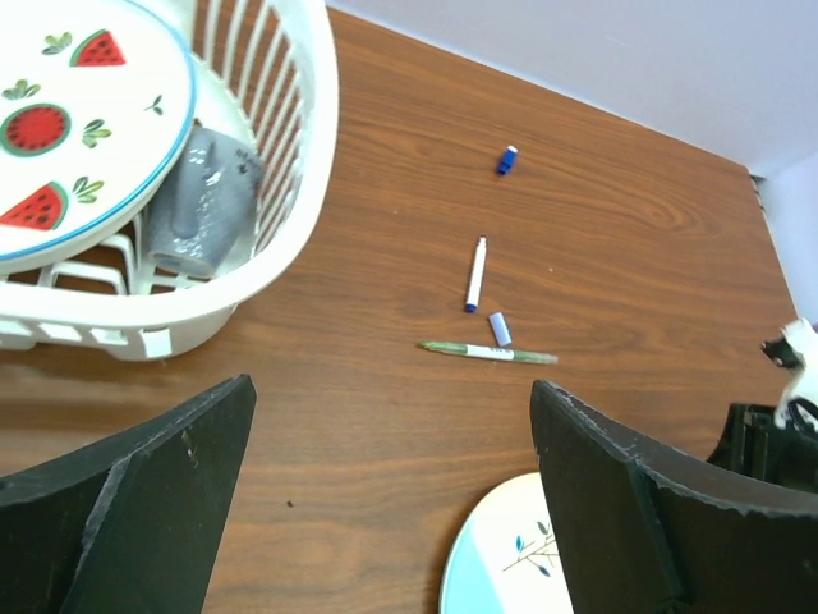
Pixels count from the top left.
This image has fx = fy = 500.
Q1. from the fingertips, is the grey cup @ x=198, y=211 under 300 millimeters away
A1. Yes.

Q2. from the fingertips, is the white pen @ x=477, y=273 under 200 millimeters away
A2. No.

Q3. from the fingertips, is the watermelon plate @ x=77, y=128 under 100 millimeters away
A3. No.

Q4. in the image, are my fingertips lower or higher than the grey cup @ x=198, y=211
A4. Lower.

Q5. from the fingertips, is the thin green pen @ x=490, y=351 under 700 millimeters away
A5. Yes.

